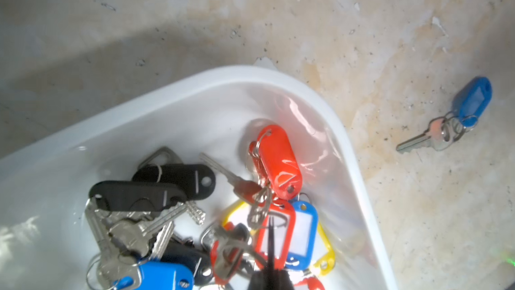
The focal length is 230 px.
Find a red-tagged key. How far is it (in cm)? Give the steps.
Location: (274, 150)
Edges: (264, 168), (294, 156)
Size in the image = √((294 − 264)² + (168 − 156)²) = 32 px
Actual size ≈ 2.1 cm
Distance from the camera = focal length × actual size / size in the image = 230 × 2.1 / 32 = 15.1 cm
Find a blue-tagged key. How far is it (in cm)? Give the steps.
Location: (471, 101)
Edges: (458, 118), (491, 84)
Size in the image = √((491 − 458)² + (118 − 84)²) = 47 px
Actual size ≈ 4.0 cm
Distance from the camera = focal length × actual size / size in the image = 230 × 4.0 / 47 = 19.6 cm
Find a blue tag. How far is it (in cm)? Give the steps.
Location: (303, 238)
Edges: (299, 270), (305, 201)
Size in the image = √((305 − 299)² + (270 − 201)²) = 69 px
Actual size ≈ 4.6 cm
Distance from the camera = focal length × actual size / size in the image = 230 × 4.6 / 69 = 15.3 cm
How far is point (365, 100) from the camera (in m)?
0.170
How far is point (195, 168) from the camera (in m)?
0.138
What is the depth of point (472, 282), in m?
0.219
